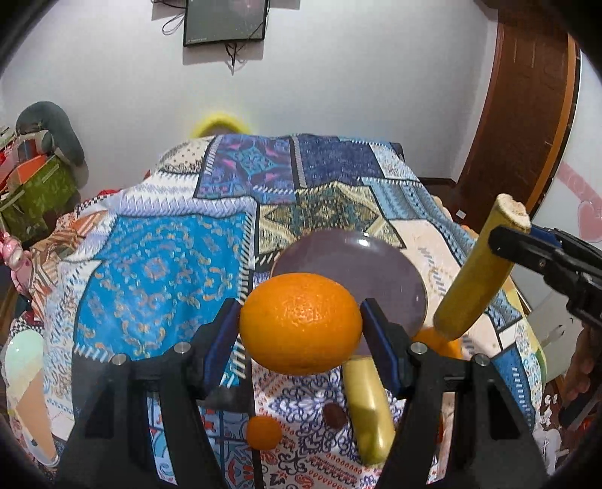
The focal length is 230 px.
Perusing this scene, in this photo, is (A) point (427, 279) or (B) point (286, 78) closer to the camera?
(A) point (427, 279)

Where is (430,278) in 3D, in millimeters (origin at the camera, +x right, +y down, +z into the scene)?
(191, 54, 305)

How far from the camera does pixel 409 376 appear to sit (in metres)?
0.065

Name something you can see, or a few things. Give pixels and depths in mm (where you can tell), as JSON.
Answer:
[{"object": "patchwork cloth", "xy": [157, 271], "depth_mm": 243}, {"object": "brown fruit", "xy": [334, 416], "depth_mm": 166}, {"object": "wooden door", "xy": [527, 113]}, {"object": "dark purple plate", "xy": [376, 263], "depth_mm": 313}]

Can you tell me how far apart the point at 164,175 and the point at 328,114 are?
3.742 ft

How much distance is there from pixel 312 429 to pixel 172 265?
0.794 feet

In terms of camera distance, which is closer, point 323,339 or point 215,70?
point 323,339

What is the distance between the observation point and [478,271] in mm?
114

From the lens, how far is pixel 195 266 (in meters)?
0.276

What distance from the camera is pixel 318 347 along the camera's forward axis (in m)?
0.092

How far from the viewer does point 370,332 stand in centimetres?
9.9

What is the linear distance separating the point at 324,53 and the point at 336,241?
121.0 centimetres

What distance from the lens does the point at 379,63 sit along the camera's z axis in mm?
1042

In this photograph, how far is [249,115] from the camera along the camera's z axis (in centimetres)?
111.0

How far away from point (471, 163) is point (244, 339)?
7.807 ft

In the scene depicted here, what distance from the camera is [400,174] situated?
0.524 m

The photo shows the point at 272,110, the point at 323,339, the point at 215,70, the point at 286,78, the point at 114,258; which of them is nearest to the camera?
the point at 323,339

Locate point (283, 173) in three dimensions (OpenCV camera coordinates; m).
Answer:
(-0.040, -0.149, 0.488)
